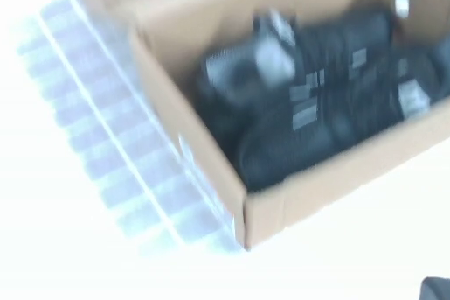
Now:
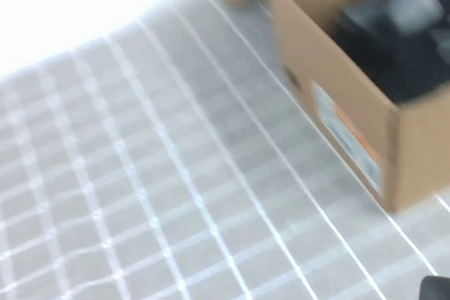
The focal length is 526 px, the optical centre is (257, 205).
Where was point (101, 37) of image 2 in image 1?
out of view
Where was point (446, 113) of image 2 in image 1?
[293, 191]
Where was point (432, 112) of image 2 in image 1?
[280, 195]
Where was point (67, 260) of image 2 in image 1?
out of view
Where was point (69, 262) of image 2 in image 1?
out of view
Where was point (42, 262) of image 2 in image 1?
out of view
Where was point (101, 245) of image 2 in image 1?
out of view
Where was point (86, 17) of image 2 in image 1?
out of view
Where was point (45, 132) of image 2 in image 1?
out of view
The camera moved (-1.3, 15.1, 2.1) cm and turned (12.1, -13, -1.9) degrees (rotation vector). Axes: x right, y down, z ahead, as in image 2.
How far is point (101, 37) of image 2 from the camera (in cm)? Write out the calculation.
In image 1: out of view, so can't triangulate
Estimated depth ≈ 74.0 cm
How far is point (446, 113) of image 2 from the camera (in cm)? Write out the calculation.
In image 1: (293, 191)
Lens distortion: small
With the camera's turn undone = (293, 191) rotated by (-12.1, 13, 1.9) degrees = (418, 309)
Parallax in y = 309 - 113 = 196 px
Pixels from centre = 309 - 205 = 104 px
Depth = (focal length * move down - pixels from centre * move ahead) / parallax = (526 * 15.1 - 104 * 2.1) / 196 = (7942.6 - 218.4) / 196 = 7724.2 / 196 = 39.4 cm
